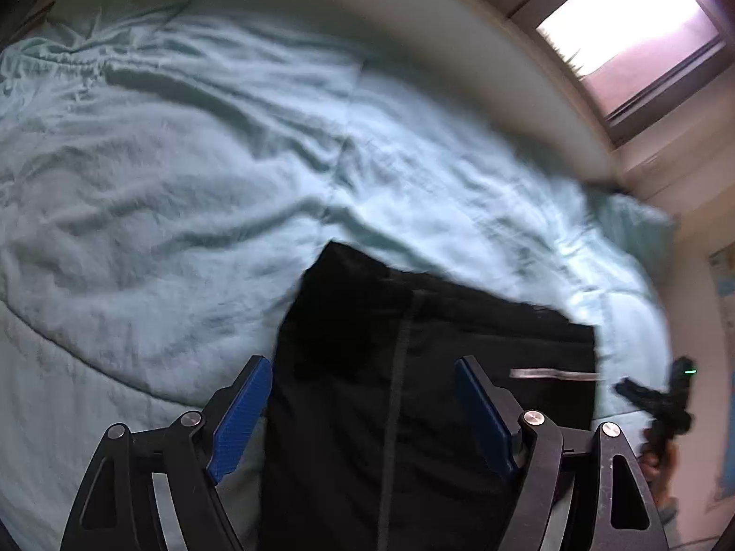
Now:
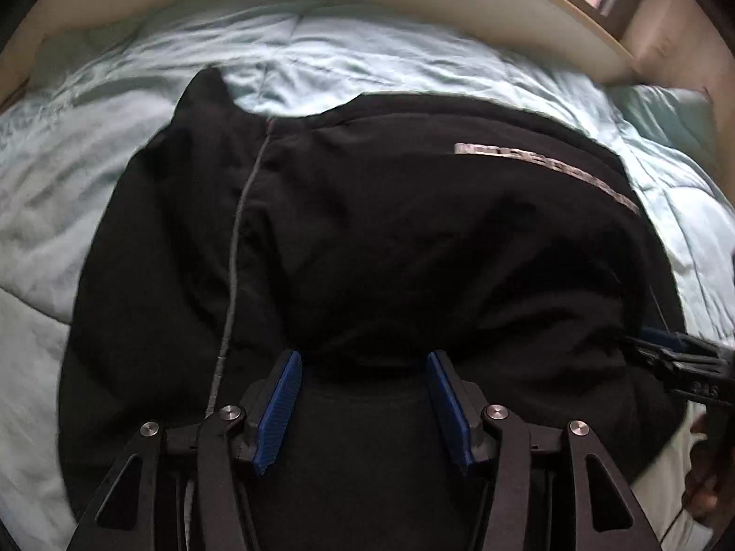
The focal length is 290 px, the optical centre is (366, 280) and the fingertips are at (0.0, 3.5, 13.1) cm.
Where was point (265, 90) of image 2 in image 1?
[340, 171]
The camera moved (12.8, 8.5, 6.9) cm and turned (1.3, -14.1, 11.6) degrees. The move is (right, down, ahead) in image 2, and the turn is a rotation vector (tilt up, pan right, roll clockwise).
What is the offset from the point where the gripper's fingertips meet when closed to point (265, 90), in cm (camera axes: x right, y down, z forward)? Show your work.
In image 1: (340, 171)
Lens distortion: too large to triangulate
Depth ≈ 23.3 cm
Right of the camera ≈ -10.2 cm
Down from the camera ≈ -19.2 cm
From the fingertips = (right, down, depth) - fingertips = (-10.2, -19.2, 23.3) - (0.0, 3.5, 13.1) = (-10.2, -22.7, 10.2) cm
Between the fingers? no
